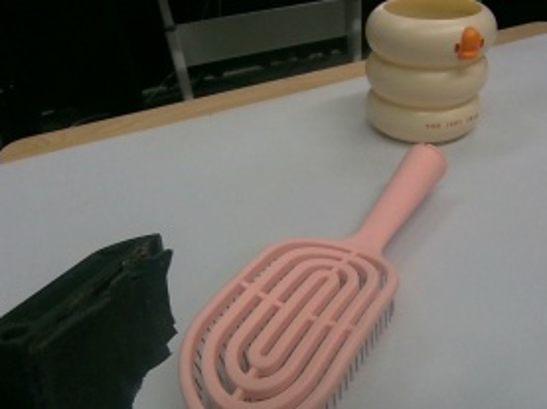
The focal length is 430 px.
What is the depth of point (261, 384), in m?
0.170
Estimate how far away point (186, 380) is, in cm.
17.2
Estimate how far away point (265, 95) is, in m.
0.501
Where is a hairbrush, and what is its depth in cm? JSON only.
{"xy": [283, 332], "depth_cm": 18.8}
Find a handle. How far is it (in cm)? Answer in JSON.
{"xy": [421, 168], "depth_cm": 28.3}
